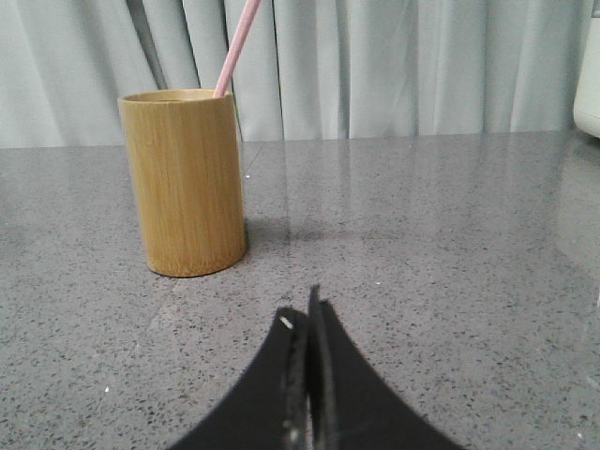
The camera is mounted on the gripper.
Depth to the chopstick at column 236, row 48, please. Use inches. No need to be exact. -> About 12 inches.
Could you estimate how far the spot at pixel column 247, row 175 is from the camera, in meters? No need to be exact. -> Estimated at 0.59 meters.
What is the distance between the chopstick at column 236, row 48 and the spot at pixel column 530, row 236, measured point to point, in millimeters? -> The distance is about 278 millimeters.
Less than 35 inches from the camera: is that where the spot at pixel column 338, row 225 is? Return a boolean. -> true
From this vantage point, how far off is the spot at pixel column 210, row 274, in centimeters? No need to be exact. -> 35 centimeters, roughly.
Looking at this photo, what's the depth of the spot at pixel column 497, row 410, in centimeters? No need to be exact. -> About 22 centimeters from the camera.
